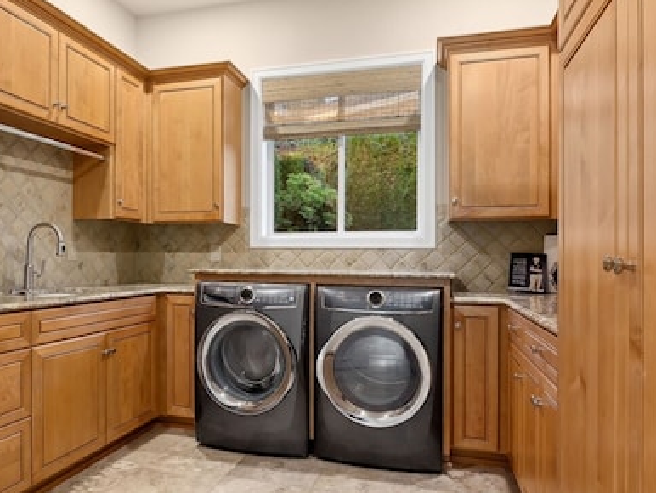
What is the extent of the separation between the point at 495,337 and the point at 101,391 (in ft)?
6.98

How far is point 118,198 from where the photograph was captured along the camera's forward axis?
10.1 feet

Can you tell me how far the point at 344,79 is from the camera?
342 cm

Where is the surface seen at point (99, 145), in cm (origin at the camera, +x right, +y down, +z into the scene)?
(-150, -66, 302)

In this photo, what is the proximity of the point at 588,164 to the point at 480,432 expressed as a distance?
1.91 metres

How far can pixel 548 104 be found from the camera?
284 centimetres

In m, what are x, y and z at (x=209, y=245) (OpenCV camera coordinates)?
(-0.93, 0.00, 3.64)

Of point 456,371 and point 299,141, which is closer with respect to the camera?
point 456,371

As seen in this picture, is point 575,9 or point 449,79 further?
point 449,79

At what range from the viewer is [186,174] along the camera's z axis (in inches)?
131

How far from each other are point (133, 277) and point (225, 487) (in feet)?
6.56

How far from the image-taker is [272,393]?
2704mm

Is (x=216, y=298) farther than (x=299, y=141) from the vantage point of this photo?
No

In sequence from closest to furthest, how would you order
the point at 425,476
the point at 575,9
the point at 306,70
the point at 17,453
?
the point at 575,9
the point at 17,453
the point at 425,476
the point at 306,70

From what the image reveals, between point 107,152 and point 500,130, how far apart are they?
8.03 feet

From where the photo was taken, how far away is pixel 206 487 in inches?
91.1

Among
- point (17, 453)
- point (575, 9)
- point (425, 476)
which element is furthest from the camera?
point (425, 476)

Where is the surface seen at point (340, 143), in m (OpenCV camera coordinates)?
(0.08, -0.75, 3.58)

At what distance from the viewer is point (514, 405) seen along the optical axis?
2401mm

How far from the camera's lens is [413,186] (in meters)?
3.44

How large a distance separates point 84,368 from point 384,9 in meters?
2.97

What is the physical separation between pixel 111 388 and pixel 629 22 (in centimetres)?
269

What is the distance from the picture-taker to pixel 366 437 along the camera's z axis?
8.53 ft
